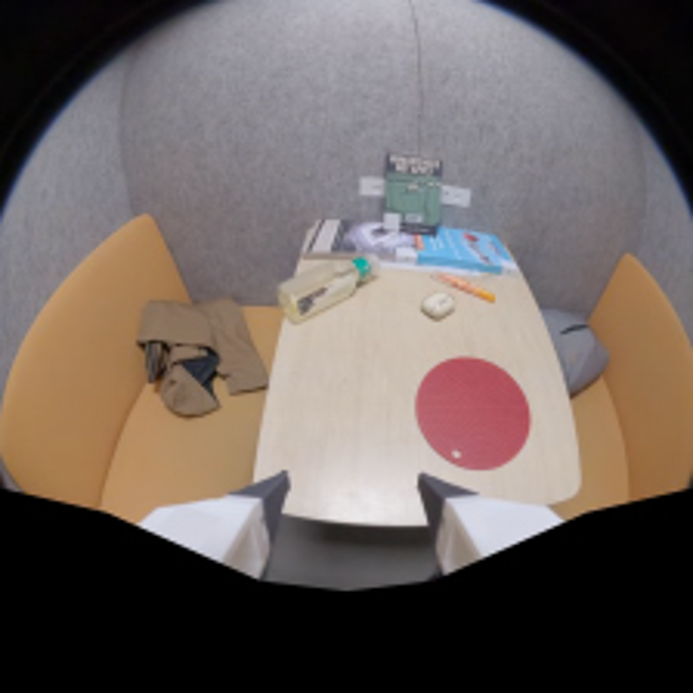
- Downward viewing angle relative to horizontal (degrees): 48 deg
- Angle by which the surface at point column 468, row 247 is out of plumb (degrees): 88 deg
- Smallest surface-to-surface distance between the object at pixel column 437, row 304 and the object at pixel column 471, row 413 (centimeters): 9.1 centimeters
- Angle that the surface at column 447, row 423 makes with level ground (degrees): 1 deg
